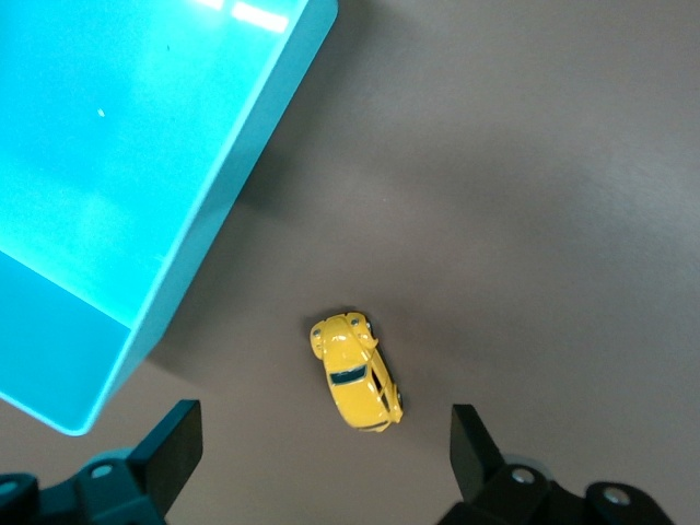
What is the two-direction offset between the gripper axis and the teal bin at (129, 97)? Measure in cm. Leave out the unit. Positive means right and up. [-14.4, 16.7]
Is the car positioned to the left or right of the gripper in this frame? right
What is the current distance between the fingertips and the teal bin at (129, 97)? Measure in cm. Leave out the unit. 26.1
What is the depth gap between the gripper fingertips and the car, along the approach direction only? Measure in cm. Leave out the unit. 14.9
